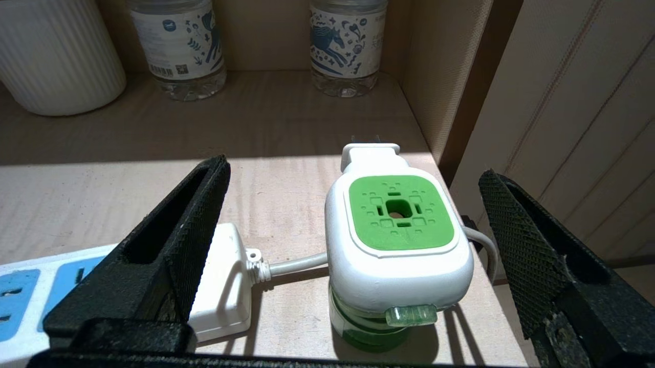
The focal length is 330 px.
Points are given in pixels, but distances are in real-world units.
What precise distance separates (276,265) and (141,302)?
4.51 inches

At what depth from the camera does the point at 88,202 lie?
0.221 meters

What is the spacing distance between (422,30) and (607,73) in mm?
392

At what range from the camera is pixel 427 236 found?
106mm

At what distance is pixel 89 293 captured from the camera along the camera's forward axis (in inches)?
2.49

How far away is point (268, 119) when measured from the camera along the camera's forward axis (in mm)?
297

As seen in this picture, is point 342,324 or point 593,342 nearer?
point 593,342

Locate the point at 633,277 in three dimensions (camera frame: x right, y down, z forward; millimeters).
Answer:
(968, 295, 1021)

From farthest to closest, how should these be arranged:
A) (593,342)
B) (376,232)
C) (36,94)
(36,94), (376,232), (593,342)

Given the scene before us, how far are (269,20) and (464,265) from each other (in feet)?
1.021

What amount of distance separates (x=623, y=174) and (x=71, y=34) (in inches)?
35.61

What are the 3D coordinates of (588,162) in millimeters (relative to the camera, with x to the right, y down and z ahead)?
(505, -41, 625)

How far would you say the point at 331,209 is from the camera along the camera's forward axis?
11.7cm

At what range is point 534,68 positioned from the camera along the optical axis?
1.541 feet

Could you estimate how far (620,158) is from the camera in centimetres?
62.1

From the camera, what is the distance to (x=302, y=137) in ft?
0.915

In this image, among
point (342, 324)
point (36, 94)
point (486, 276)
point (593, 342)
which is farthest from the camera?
point (36, 94)

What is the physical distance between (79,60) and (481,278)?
349 millimetres

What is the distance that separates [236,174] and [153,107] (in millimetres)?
134

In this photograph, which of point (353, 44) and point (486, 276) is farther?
point (353, 44)

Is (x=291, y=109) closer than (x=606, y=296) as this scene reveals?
No

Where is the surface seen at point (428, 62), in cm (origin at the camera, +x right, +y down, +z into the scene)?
(8.5, -10.3, 27.5)

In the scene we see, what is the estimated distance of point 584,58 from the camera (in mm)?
465
